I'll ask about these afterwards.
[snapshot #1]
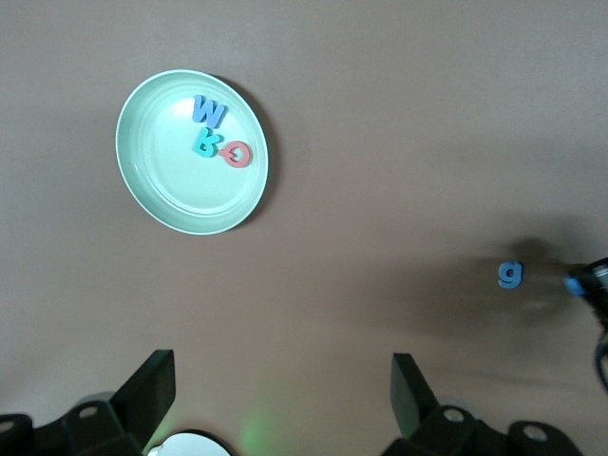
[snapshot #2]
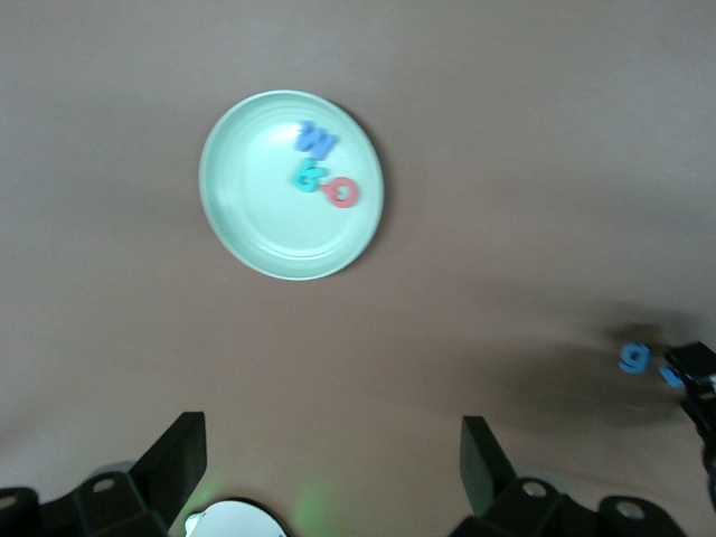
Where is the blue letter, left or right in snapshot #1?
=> left
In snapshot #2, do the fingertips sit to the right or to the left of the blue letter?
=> left
